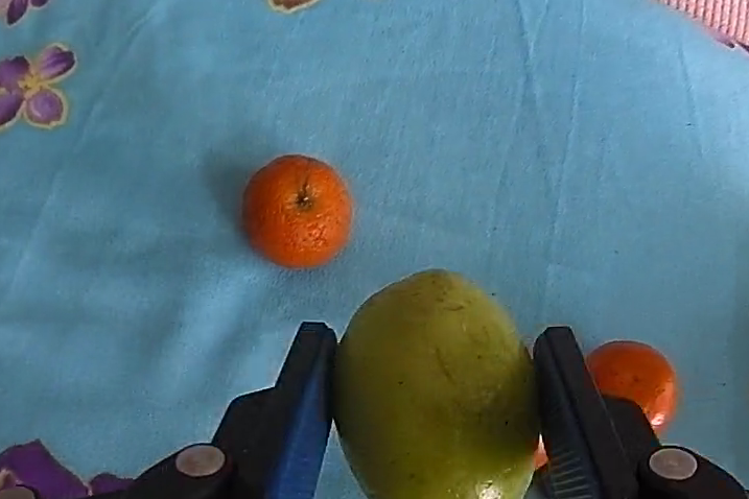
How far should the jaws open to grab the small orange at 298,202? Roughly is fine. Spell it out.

Three centimetres

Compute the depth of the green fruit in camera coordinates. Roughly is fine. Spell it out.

Ten centimetres

